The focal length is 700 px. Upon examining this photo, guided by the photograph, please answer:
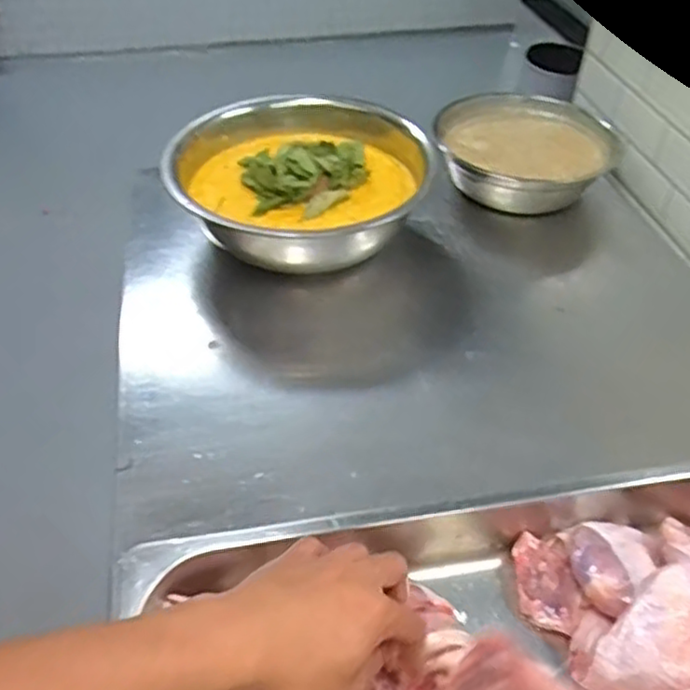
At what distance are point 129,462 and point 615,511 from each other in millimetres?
437

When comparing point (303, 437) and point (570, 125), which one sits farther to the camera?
point (570, 125)

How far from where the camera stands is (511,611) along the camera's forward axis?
55.7 cm

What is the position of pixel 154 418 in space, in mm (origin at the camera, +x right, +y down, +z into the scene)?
(-188, 72, 692)

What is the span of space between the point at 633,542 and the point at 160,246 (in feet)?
2.143

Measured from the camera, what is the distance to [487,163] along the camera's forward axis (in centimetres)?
98.3

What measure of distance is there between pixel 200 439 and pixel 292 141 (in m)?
0.482

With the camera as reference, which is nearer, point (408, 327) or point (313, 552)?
point (313, 552)

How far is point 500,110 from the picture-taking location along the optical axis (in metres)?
1.093

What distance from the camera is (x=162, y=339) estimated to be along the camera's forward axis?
0.780 meters

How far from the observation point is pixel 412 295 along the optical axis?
2.954 feet

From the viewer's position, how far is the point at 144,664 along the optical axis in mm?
330

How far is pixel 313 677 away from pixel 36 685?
0.139 metres

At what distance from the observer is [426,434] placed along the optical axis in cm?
67.9

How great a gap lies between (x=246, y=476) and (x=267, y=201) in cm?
35.9

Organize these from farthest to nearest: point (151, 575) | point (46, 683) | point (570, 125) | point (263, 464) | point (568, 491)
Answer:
point (570, 125) > point (263, 464) > point (568, 491) > point (151, 575) > point (46, 683)

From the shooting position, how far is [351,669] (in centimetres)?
38.5

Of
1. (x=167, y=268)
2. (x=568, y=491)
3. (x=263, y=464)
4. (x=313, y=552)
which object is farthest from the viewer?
(x=167, y=268)

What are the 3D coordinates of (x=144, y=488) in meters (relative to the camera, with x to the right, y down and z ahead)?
(-0.182, 0.130, 0.636)

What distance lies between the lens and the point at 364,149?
93.2 centimetres

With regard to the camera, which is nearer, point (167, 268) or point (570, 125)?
point (167, 268)

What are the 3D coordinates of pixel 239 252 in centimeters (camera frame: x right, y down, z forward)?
(-12.9, -11.3, 85.3)

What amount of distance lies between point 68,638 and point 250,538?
0.209 m
